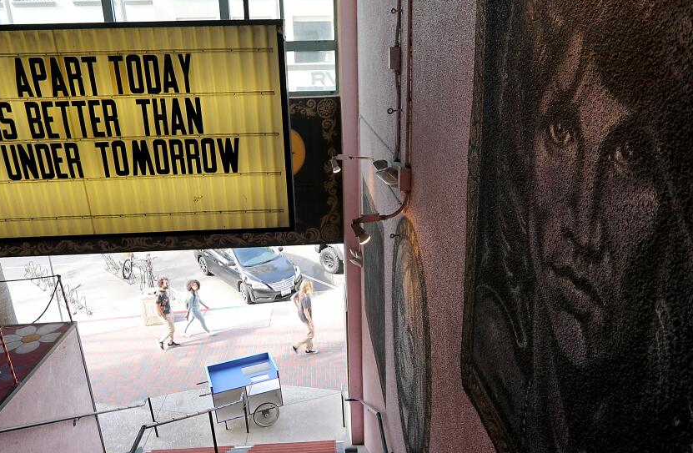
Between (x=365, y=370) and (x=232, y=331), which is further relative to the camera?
(x=232, y=331)

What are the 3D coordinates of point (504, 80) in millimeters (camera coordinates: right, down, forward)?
(365, -338, 1306)

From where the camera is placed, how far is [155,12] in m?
6.20

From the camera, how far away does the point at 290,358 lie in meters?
9.39

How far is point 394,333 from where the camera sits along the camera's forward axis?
374 centimetres

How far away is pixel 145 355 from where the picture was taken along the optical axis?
31.4 feet

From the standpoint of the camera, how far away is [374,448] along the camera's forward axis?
5.62 m

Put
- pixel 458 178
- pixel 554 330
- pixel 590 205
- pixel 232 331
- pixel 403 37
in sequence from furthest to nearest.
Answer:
1. pixel 232 331
2. pixel 403 37
3. pixel 458 178
4. pixel 554 330
5. pixel 590 205

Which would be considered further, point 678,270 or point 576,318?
point 576,318

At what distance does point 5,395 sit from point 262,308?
256 inches

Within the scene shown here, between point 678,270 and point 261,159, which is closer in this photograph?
point 678,270

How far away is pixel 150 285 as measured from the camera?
12.8m

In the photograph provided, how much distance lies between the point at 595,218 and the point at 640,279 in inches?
5.9

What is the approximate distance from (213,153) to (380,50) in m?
2.10

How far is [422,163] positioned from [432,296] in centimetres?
60

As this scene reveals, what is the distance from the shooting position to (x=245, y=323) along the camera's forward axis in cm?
1069

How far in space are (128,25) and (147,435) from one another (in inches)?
223

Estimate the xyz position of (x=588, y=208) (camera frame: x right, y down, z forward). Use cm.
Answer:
(41, -3, 95)

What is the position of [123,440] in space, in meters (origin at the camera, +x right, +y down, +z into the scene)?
(-3.22, 3.09, 7.47)

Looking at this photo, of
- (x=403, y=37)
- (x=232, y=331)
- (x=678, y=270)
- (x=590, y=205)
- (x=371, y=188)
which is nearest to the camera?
(x=678, y=270)

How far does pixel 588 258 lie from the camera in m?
0.96

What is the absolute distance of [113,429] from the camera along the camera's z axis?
7.76 m

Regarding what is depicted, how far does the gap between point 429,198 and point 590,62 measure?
1.43m
